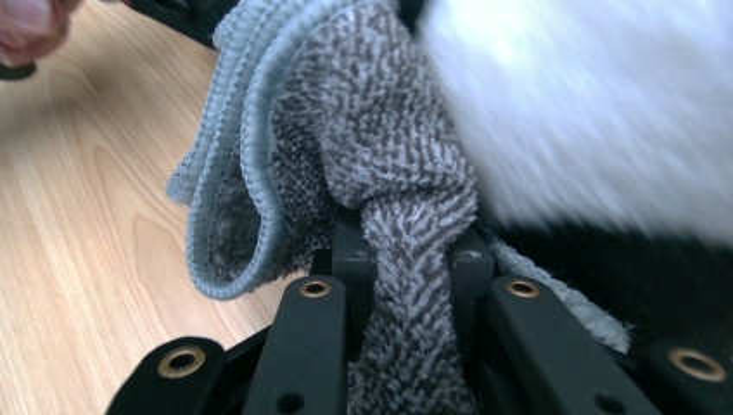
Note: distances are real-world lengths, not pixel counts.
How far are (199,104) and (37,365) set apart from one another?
14.2 cm

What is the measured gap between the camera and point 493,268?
0.076 m

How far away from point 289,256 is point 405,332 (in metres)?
0.047

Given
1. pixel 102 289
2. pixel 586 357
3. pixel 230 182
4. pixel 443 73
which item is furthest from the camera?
pixel 102 289

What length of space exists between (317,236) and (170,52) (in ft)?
0.643

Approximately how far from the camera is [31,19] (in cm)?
14.2

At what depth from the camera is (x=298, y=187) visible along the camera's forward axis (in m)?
0.093

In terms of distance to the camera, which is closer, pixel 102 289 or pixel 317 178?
pixel 317 178

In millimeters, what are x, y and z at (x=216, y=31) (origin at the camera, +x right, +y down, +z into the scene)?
(-51, -60, 128)

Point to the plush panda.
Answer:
[590,104]

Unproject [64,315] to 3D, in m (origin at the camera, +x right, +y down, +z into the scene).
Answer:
(-0.137, 0.049, 0.169)

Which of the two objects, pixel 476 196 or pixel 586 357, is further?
pixel 476 196

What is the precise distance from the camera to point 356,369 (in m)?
0.075

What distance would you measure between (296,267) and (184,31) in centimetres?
9.3

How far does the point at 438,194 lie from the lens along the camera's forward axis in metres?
0.079

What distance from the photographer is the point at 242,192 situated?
0.334ft

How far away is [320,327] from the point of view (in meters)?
0.061

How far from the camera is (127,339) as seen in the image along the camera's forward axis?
158 millimetres
